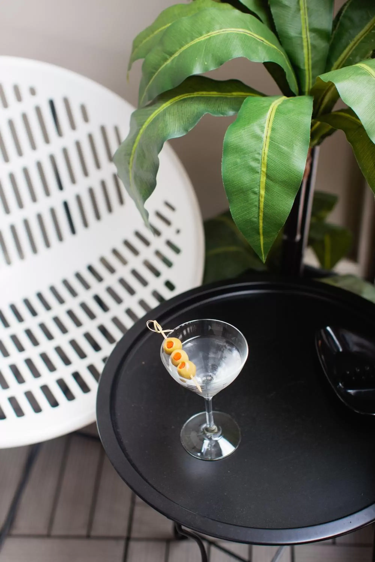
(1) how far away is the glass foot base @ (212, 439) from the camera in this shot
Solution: 927 millimetres
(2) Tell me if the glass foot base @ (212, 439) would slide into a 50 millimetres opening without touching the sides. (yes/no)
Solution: No
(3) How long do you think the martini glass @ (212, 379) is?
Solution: 155 millimetres
